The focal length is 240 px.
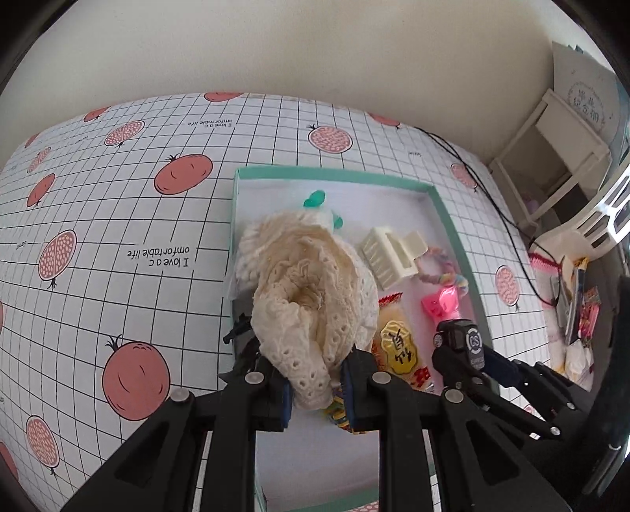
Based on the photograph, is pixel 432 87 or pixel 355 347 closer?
pixel 355 347

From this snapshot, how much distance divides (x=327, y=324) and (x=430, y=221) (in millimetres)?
236

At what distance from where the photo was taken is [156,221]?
19.2cm

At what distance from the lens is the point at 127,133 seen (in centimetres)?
23.1

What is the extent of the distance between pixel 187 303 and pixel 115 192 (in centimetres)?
16.7

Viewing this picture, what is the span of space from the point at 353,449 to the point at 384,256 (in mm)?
163

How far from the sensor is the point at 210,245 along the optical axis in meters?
0.196

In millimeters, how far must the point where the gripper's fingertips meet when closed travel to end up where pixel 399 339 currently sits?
78

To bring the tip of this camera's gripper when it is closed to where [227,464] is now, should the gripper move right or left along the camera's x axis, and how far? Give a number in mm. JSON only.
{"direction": "left", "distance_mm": 21}

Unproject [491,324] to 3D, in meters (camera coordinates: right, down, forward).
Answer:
(0.223, 0.068, 0.238)

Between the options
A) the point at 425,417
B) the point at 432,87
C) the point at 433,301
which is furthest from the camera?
the point at 432,87

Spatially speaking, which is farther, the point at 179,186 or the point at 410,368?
the point at 179,186

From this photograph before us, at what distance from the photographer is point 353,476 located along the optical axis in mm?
140

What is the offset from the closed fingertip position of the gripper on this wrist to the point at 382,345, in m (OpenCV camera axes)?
(0.050, 0.019, 0.035)

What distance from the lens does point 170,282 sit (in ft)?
0.572

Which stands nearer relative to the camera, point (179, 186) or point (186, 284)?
point (186, 284)

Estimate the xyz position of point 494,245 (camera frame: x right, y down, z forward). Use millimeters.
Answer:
(288, -41, 307)

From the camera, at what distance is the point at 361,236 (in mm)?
234

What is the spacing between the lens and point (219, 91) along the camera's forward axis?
344mm

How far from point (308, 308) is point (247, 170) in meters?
0.175

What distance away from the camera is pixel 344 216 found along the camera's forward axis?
23.9 centimetres

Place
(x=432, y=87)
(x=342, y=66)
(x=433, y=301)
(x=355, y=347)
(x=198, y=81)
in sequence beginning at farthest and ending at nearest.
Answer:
(x=432, y=87) → (x=342, y=66) → (x=198, y=81) → (x=433, y=301) → (x=355, y=347)

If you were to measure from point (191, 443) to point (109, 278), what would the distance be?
0.610ft

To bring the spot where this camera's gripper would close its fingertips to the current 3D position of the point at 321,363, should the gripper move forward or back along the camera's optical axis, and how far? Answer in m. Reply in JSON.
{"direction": "back", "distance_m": 0.041}

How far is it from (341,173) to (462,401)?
244 mm

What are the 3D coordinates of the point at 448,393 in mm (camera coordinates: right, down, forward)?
(46, 42, 65)

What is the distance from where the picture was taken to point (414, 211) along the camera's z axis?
269 millimetres
